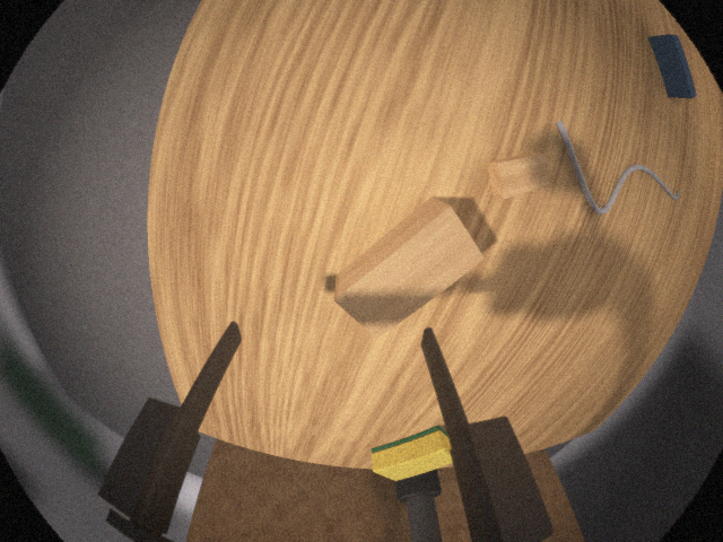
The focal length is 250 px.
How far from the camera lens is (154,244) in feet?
0.438

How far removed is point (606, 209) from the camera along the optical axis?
127 mm

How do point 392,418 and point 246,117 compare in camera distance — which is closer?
point 246,117

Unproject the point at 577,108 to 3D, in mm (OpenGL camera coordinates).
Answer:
(151, 113, -101)

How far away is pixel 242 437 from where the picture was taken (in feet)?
0.782

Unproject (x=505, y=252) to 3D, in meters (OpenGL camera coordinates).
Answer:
(0.095, 0.012, -0.146)

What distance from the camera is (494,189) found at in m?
0.125

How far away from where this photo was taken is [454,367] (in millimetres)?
188

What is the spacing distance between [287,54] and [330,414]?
0.278m

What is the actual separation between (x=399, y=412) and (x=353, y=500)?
367 millimetres

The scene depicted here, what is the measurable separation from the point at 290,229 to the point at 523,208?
0.144 meters

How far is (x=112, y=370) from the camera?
1313 mm

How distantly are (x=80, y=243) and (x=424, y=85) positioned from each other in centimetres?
192.5

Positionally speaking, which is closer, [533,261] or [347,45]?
[347,45]

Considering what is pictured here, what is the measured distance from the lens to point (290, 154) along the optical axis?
11.8cm

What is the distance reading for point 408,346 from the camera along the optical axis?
6.87 inches

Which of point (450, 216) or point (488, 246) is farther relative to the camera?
point (488, 246)

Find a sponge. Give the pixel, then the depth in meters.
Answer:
[412, 454], 0.213 meters

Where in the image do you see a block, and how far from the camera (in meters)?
[407,268], 0.116 meters
